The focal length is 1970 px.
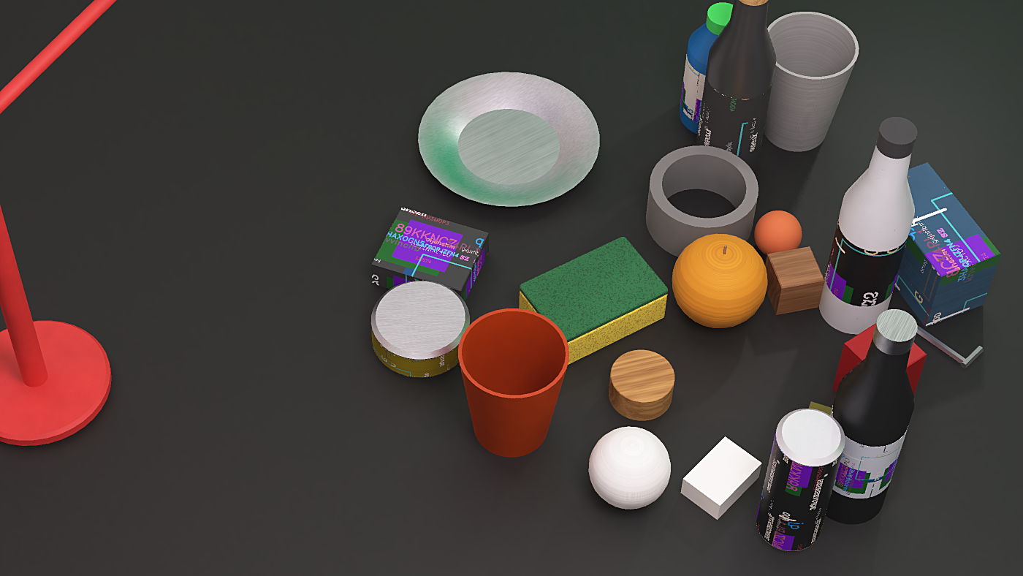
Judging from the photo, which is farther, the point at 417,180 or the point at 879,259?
the point at 417,180

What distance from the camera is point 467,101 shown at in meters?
1.88

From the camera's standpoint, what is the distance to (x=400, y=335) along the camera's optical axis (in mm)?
1673

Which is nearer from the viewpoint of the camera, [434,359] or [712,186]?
[434,359]

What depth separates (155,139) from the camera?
185.2 cm

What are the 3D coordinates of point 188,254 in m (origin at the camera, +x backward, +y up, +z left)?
(-1.767, 0.030, 0.291)

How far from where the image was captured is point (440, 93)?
1.87 meters

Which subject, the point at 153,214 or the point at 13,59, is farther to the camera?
the point at 13,59

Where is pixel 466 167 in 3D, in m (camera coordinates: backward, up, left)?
(-1.833, 0.112, 0.042)

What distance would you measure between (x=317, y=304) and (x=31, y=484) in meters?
0.29

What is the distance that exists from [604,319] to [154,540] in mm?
419

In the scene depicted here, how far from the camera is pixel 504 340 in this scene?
1626 millimetres

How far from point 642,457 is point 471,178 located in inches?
14.71

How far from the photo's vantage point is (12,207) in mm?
1796

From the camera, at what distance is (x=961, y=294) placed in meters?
1.72

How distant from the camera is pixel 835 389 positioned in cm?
168.6

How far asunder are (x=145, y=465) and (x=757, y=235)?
0.57 meters

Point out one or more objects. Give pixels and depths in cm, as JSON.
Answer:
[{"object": "cube", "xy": [793, 280], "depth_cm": 171.3}]
